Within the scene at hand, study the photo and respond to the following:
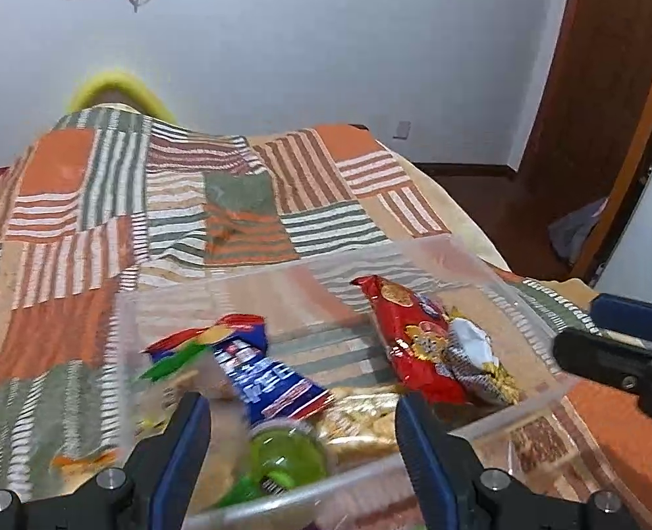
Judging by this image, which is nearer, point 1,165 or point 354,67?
point 1,165

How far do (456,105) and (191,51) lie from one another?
4.239 ft

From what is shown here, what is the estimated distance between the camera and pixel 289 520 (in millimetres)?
157

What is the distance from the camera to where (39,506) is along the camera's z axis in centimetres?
5.7

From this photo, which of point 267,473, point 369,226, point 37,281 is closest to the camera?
point 267,473

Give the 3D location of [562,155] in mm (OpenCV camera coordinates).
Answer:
(1271, -608, 1860)

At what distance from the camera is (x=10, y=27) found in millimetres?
881

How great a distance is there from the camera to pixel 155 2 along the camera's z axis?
1.092m

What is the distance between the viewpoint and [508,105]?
78.86 inches

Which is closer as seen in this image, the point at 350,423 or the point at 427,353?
the point at 350,423

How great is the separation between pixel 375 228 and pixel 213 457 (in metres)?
0.438

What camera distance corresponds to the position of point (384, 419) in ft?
0.716

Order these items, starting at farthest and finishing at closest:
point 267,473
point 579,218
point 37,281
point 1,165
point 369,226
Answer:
point 579,218 > point 1,165 > point 369,226 > point 37,281 > point 267,473

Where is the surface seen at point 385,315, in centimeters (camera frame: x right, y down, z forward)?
(3.9, 3.3, 26.5)

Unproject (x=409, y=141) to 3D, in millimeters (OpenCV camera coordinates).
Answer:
(414, -616, 1921)

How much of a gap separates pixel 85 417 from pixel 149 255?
0.259 m

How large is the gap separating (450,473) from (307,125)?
5.613ft

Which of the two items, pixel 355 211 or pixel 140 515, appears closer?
pixel 140 515

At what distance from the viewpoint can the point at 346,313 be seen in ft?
1.122

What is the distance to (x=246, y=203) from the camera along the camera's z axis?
1.879ft

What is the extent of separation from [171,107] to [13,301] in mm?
1181

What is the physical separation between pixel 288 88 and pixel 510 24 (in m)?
1.233

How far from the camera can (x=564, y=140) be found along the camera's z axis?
183.2cm
